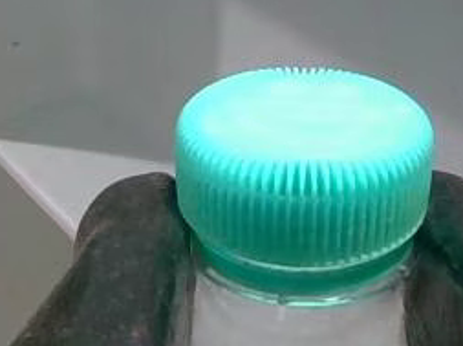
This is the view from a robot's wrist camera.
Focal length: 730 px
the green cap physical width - 2.8 cm
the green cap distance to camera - 7.2 cm
